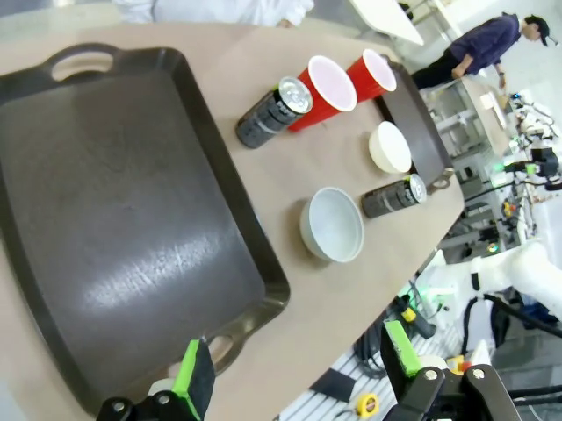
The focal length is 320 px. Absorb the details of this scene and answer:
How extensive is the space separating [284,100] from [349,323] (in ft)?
1.149

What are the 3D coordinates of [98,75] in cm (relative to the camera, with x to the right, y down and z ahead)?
(-22.8, -17.5, 32.8)

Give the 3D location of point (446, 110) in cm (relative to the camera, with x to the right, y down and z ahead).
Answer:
(164.8, -103.9, 275.8)

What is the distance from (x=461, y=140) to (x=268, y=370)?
2.977 meters

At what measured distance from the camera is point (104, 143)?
0.319 meters

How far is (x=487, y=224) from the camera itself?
2528 mm

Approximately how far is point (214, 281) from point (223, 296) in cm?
2.2

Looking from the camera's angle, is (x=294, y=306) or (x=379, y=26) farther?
(x=379, y=26)

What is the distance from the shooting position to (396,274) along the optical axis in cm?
60.0

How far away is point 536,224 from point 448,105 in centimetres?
143.5

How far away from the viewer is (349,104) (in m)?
0.459

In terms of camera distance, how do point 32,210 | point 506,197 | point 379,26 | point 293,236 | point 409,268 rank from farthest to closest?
point 506,197, point 379,26, point 409,268, point 293,236, point 32,210

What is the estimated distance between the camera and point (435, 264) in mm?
970

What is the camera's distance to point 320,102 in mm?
431

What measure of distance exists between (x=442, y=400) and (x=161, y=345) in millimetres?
299

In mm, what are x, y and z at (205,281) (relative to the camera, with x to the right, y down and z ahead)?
(-87, 76, 358)

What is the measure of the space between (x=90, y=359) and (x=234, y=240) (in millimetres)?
223

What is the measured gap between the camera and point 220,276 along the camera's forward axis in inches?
14.58

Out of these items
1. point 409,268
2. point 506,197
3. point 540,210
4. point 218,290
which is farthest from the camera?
point 540,210

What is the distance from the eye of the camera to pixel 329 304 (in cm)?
47.1

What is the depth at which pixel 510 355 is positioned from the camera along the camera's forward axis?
2.959 m

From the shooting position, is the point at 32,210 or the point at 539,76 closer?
the point at 32,210
